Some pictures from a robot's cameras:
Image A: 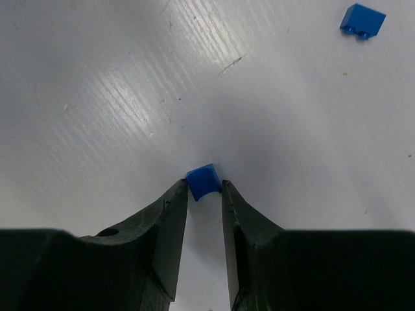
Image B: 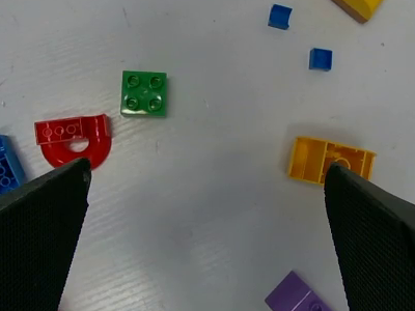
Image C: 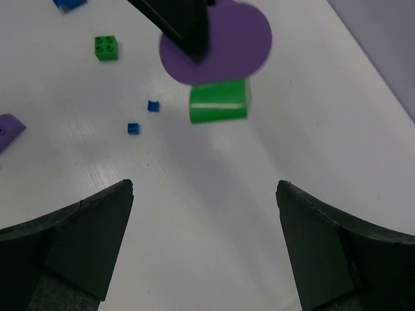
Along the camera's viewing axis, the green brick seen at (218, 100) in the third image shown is 0.138 m out.
